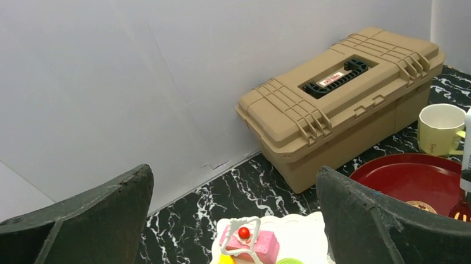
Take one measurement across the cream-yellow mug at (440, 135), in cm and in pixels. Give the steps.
Physical size ≈ 11.3 cm
Opposite edges: (439, 155), (443, 104)
Apparent size = √((443 − 439)² + (155 − 104)²) = 51 px
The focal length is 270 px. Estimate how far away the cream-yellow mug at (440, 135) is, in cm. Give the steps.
Distance from the camera = focal length × physical size ÷ apparent size = 270 × 11.3 ÷ 51 = 59.8 cm
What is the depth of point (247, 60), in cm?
71.2
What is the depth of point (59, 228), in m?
0.071
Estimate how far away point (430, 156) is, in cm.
60.7
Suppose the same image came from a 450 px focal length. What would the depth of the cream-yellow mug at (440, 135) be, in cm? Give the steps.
Distance from the camera = focal length × physical size ÷ apparent size = 450 × 11.3 ÷ 51 = 99.7 cm
